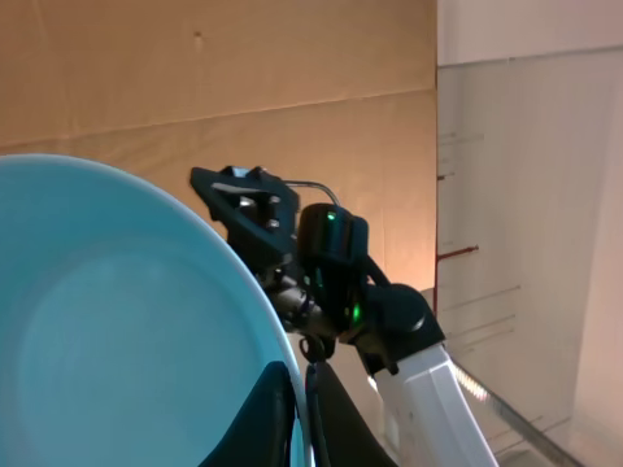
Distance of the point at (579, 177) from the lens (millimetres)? Somewhere near 2245mm.
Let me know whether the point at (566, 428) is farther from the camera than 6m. nope
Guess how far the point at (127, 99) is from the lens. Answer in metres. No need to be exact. Depth: 0.59m.
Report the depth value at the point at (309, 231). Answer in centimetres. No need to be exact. Around 42cm.
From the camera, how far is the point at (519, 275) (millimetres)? Somewhere near 2810mm.
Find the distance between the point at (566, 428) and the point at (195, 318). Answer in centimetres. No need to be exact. Somewhere around 343cm.
